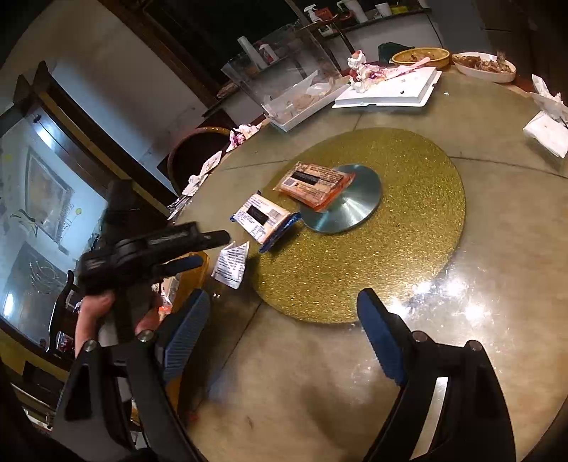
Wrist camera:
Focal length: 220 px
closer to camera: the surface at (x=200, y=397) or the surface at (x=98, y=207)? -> the surface at (x=200, y=397)
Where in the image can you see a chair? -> (x=198, y=149)
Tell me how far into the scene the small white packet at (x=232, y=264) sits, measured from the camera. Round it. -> 11 inches
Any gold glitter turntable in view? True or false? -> true
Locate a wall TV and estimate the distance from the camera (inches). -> not in view
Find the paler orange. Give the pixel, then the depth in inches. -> can't see any paler orange
